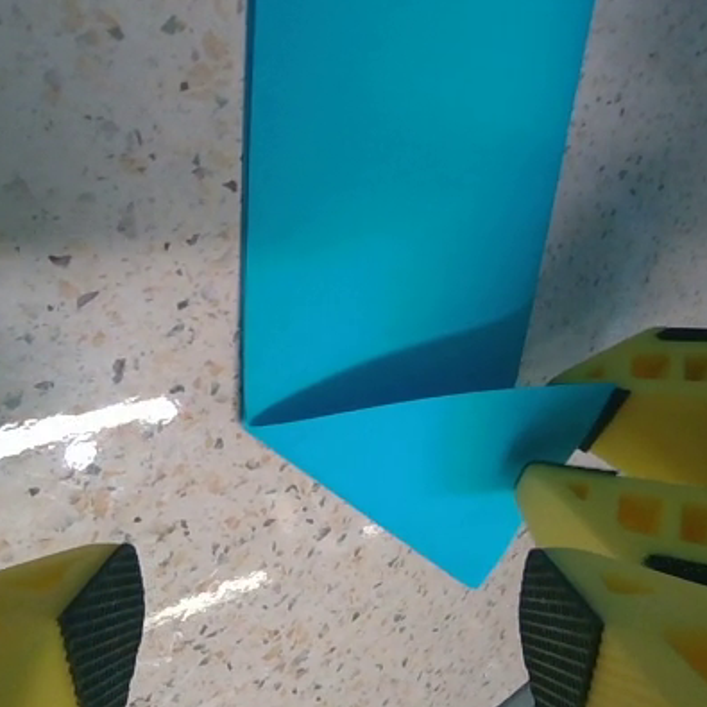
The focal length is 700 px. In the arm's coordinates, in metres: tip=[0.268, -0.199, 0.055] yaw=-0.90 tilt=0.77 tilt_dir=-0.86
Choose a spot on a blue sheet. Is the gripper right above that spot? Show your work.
Blue sheet: pixel (417, 22)
Where the gripper would land: (151, 438)
Gap right in the image ~ 0.066 m
Gap up in the image ~ 0.065 m
Image right, in the arm's axes = (cos(yaw), sin(yaw)) = (cos(-0.90), sin(-0.90)) = (0.622, -0.783)
Image up, in the arm's axes = (-sin(yaw), cos(yaw)) = (0.783, 0.622)
Move = gap right * image right + gap up * image up = 0.066 * (0.622, -0.783) + 0.065 * (0.783, 0.622) = (0.092, -0.011) m
New position = tip + move = (0.268, -0.199) + (0.092, -0.011) = (0.360, -0.210) m
Length of the move = sqrt(0.092**2 + (-0.011)**2) = 0.093 m
Lined up (within 0.02 m)? 0.093 >= 0.02, so no
